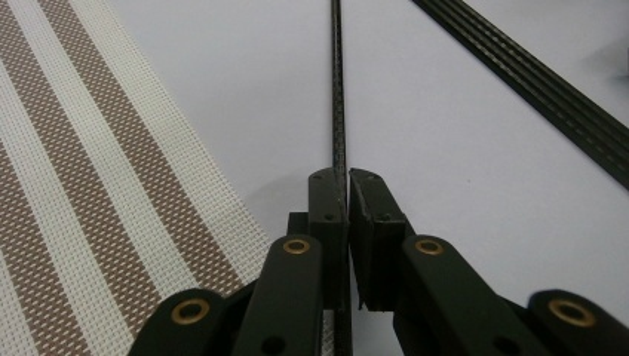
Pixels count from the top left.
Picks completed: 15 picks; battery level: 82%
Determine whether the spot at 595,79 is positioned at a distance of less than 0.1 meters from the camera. no
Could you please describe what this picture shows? A black gripper with brass-coloured rings at its joints has its jaws around a thin dark stick above a pale surface, with a brown and cream striped woven mat on the left and more dark sticks at the upper right.
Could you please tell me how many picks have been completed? 15 picks have been completed.
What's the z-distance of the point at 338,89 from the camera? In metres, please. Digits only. 0.137
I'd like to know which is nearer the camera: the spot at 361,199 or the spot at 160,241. spot at 361,199
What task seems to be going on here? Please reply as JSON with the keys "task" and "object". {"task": "gripping or picking up a thin stick", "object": "thin dark stick"}
